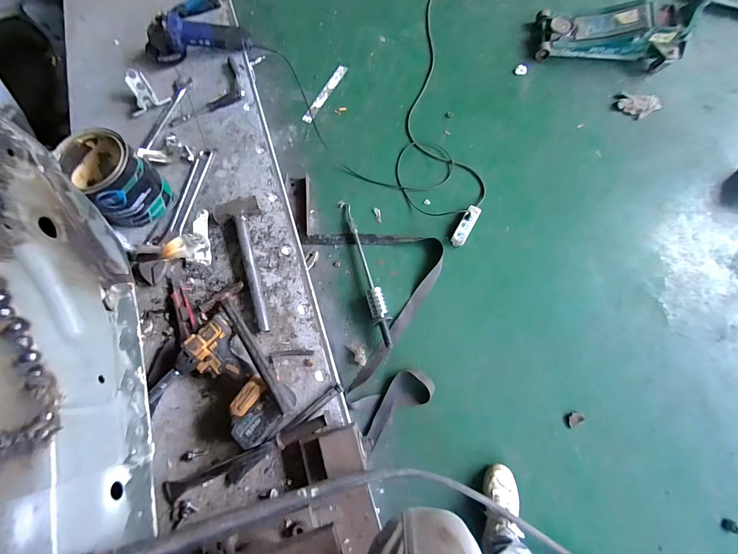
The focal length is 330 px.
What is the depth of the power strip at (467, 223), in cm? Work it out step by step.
Edges: (476, 206), (454, 246)
Real size ~ 18.4 cm
Size in the image = sqrt((476 - 454)**2 + (246 - 206)**2) = 46 px
Depth = focal length * real size / size in the image = 330 * 18.4 / 46 = 132.0 cm
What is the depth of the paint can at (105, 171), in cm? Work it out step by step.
Edges: (74, 134), (155, 221)
Real size ~ 26.5 cm
Size in the image = sqrt((155 - 74)**2 + (221 - 134)**2) = 119 px
Depth = focal length * real size / size in the image = 330 * 26.5 / 119 = 73.5 cm
